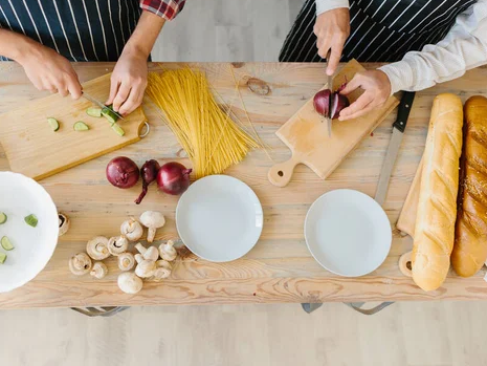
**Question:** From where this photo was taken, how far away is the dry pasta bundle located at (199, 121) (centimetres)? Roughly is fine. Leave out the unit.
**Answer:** 129

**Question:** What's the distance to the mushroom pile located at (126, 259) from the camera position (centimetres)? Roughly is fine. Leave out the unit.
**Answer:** 118

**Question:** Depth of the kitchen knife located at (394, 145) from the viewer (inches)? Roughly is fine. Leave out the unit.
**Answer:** 51

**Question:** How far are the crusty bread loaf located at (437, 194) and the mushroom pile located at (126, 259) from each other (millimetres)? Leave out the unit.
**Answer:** 672

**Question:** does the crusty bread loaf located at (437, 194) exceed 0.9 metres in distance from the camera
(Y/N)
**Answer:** Y.

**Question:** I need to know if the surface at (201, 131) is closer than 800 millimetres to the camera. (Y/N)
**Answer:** N.

